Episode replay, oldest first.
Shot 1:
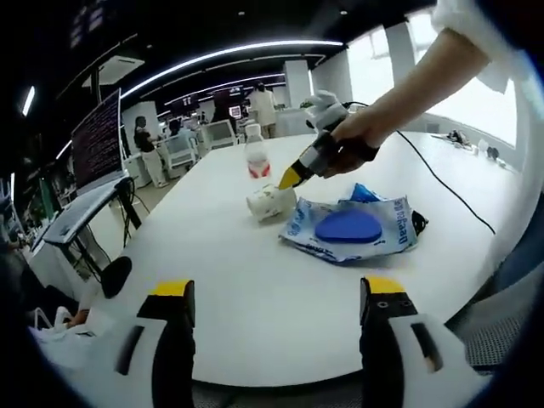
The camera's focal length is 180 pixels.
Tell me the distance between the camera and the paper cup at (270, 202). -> About 33.1 cm
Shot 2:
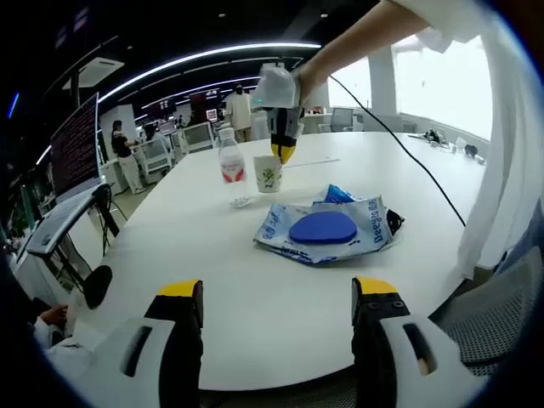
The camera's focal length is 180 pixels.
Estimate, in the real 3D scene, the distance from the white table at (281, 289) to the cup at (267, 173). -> About 24.8 cm
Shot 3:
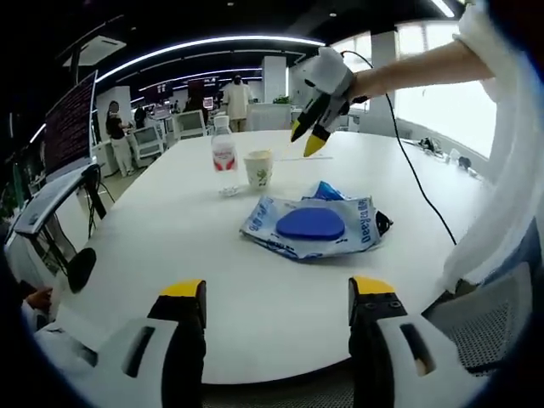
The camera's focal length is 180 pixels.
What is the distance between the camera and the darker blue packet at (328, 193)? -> About 35.1 cm
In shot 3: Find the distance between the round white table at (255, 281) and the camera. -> About 21.8 cm
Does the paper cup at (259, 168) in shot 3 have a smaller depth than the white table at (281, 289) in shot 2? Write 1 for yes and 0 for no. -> 0
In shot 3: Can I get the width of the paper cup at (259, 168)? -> About 5.7 cm
